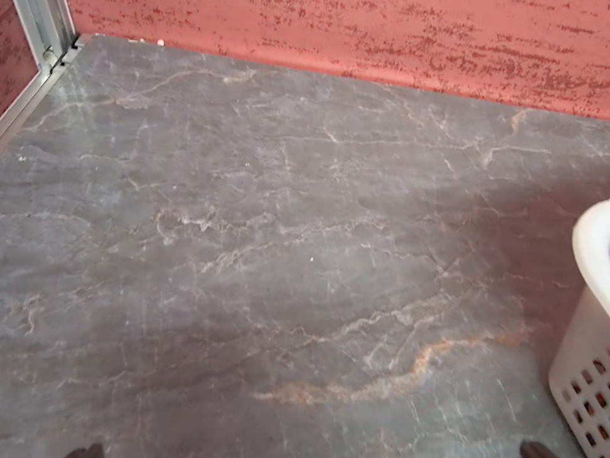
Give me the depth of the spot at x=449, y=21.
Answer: Approx. 0.406 metres
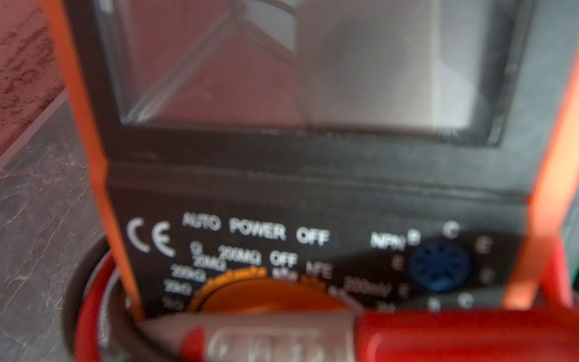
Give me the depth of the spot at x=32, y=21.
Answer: Approx. 0.246 metres
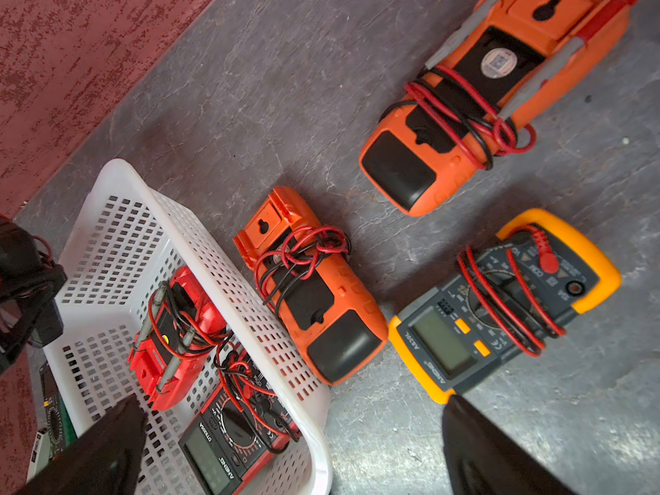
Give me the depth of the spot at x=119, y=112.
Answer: Approx. 0.448 metres
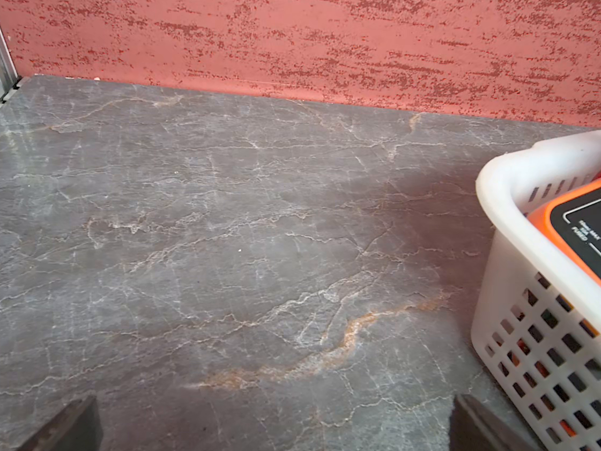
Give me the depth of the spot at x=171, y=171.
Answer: Approx. 0.296 metres
